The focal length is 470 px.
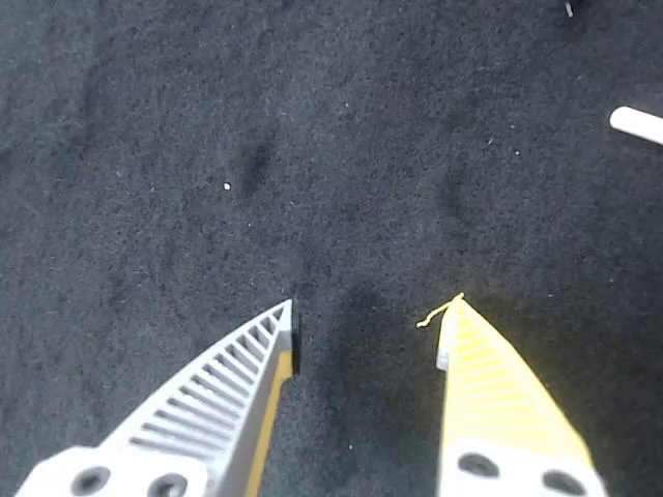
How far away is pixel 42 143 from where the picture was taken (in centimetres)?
17.6

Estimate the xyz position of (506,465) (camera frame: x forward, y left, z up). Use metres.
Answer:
(0.074, -0.029, -0.035)

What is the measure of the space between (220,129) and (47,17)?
0.09 m

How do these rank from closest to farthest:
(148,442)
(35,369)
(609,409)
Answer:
(148,442), (609,409), (35,369)

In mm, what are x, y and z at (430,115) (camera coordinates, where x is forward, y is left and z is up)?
(145, -34, 39)

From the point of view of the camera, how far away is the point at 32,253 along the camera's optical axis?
17.1 centimetres

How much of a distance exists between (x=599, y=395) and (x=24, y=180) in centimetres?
20.1

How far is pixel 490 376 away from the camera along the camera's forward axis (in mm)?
98

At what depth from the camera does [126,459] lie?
76 mm

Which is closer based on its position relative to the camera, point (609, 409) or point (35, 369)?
point (609, 409)

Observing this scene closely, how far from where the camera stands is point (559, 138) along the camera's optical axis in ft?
0.45

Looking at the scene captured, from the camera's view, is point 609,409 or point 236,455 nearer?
point 236,455

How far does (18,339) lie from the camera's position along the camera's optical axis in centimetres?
16.8

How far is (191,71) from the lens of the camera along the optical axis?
0.544 ft

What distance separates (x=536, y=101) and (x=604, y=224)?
40mm

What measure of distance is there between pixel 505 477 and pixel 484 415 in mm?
17

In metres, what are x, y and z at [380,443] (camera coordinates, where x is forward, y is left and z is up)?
(0.136, -0.017, -0.058)

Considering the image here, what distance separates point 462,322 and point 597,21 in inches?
3.88

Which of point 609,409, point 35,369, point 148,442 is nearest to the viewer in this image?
point 148,442

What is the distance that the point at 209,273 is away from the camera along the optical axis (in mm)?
155

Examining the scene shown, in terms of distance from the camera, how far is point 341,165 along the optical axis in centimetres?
14.9

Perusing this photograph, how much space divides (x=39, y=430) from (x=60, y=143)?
4.00 inches
